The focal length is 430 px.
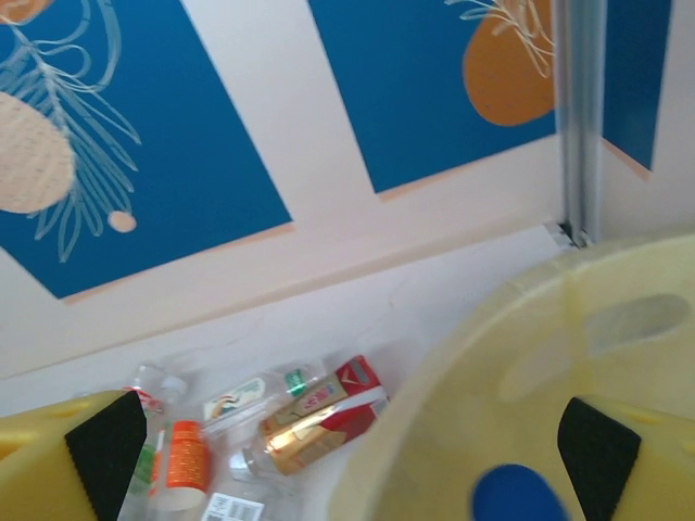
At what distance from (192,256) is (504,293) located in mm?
563

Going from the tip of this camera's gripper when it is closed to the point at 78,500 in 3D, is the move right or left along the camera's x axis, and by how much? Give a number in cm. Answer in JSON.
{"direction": "left", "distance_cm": 4.8}

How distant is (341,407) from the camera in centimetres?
43.5

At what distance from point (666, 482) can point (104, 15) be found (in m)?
0.568

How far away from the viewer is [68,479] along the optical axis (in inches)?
2.82

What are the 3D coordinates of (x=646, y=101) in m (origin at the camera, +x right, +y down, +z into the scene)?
(0.297, -0.157, 0.416)

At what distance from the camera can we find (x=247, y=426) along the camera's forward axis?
488 millimetres

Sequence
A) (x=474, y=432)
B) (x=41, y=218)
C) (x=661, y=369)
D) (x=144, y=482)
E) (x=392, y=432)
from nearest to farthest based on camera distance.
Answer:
1. (x=392, y=432)
2. (x=474, y=432)
3. (x=661, y=369)
4. (x=144, y=482)
5. (x=41, y=218)

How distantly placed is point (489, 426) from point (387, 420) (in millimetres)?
57

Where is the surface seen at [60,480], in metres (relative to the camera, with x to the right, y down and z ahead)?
(-0.047, 0.036, 0.070)

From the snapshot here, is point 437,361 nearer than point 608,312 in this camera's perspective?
Yes

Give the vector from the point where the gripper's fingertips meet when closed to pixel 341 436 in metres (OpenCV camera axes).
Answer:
(-0.005, 0.150, 0.350)

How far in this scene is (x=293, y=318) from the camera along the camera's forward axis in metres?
0.653

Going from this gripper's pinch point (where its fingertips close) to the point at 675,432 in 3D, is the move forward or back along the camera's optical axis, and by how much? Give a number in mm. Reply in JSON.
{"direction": "back", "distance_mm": 22}

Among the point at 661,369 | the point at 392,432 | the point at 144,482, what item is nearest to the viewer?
the point at 392,432

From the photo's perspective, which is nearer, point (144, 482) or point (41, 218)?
point (144, 482)

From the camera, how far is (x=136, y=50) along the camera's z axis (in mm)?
468

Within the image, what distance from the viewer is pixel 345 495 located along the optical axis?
130mm

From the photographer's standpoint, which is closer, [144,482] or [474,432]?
[474,432]

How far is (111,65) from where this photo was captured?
47.6 centimetres

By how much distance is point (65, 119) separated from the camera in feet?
1.675

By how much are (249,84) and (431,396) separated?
456 millimetres

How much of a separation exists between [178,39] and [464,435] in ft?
1.600

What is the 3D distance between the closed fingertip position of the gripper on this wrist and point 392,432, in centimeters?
5.1

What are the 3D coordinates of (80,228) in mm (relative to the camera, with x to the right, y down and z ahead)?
(-379, -46, 606)

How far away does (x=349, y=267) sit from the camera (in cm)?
67.5

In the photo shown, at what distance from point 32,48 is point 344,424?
526 mm
